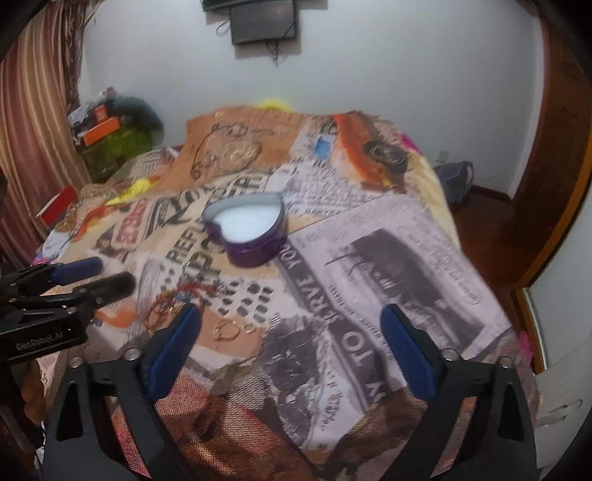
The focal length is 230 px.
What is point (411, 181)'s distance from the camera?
0.534 metres

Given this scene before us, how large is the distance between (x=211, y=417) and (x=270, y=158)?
0.540 m

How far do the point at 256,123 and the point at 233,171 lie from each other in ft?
0.680

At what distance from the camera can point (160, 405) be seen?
0.101 meters

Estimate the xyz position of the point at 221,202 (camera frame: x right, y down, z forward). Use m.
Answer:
(-0.084, -0.053, 0.275)

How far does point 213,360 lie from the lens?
0.145 m

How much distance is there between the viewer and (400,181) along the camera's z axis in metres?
0.538

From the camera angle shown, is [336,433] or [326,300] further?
[326,300]

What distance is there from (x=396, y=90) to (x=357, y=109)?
0.297 m

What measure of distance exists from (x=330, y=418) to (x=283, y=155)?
0.524 meters

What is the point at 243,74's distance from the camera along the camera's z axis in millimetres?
1131

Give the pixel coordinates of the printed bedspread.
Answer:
[389, 259]

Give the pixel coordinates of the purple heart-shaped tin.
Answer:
(248, 229)

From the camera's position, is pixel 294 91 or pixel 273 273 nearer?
pixel 273 273

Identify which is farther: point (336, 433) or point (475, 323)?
point (475, 323)

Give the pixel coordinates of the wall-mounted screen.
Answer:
(263, 19)

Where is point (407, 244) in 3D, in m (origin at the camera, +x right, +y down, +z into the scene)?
(0.134, 0.000, 0.233)

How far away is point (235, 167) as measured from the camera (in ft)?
1.865

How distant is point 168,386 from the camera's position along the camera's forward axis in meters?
0.067

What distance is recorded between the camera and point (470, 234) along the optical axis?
1.090m
